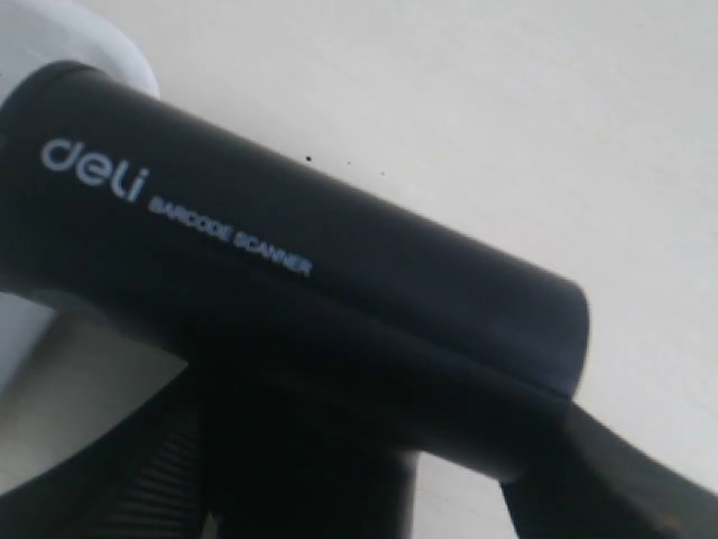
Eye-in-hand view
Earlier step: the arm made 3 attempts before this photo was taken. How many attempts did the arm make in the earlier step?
The arm made 3 attempts.
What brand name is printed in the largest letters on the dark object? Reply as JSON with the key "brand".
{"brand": "deli"}
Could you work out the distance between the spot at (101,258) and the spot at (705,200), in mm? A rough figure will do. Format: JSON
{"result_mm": 158}
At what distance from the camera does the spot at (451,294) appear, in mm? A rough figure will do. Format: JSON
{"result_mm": 81}
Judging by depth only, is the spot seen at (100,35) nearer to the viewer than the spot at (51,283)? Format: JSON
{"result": false}
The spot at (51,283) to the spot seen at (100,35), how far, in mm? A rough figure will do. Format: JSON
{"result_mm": 89}
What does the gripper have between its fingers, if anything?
The gripper has the handle of a black barcode scanner between its fingers.
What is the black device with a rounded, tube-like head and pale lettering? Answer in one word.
Scanner
